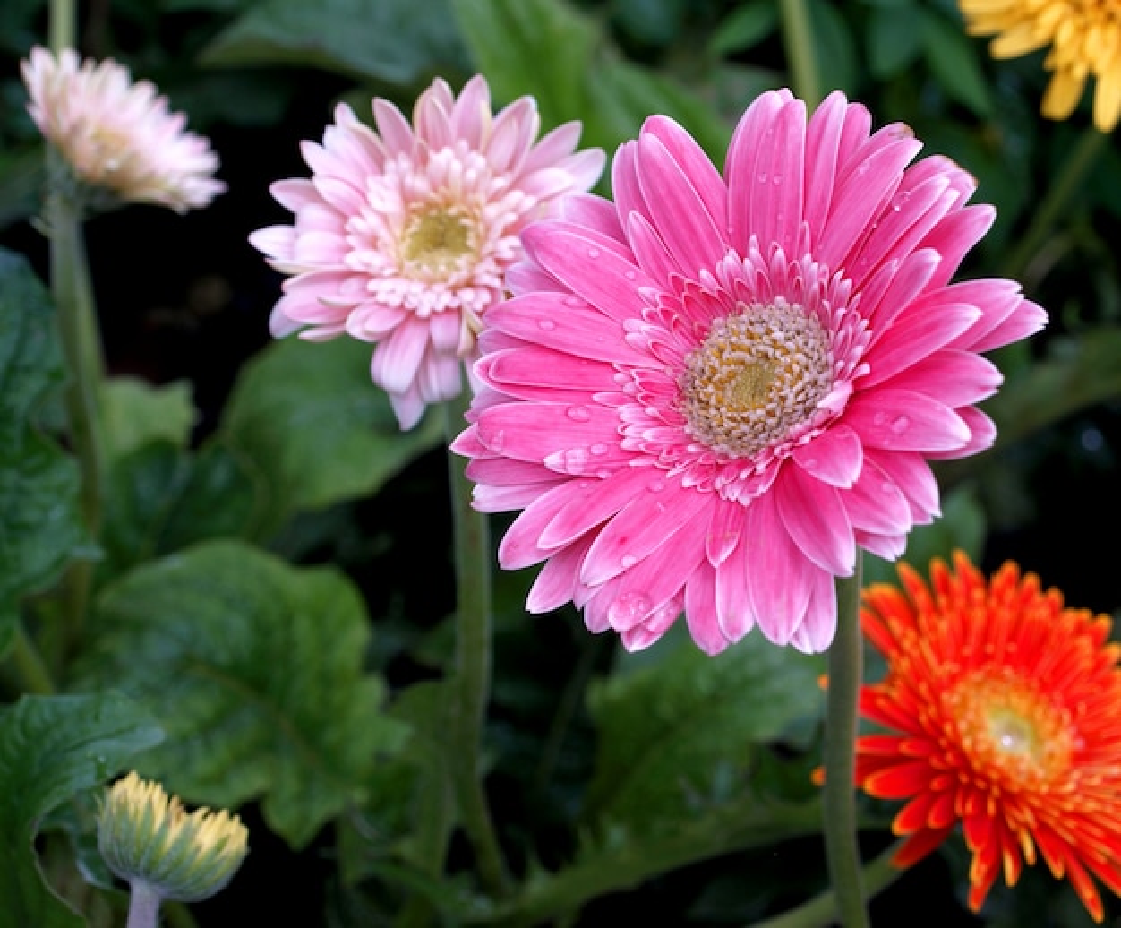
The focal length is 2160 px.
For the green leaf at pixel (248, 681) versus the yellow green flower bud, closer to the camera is the yellow green flower bud.
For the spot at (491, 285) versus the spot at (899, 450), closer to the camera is the spot at (899, 450).
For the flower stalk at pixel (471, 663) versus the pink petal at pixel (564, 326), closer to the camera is the pink petal.
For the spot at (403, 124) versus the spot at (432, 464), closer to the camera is the spot at (403, 124).
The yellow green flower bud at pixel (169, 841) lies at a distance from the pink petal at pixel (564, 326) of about 4.2 inches.
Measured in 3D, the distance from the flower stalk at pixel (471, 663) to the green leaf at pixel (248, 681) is 4.6 inches.
